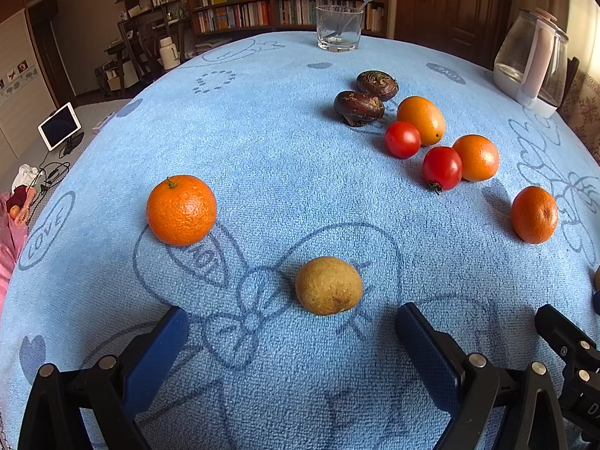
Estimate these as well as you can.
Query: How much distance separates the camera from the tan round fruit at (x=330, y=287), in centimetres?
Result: 9.5 centimetres.
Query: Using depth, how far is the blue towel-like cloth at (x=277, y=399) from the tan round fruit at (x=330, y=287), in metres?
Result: 0.050 metres.
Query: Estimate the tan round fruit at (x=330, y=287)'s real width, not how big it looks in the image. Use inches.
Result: 1.0 inches.
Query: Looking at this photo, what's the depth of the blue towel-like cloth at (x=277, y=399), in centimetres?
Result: 8.5 centimetres.
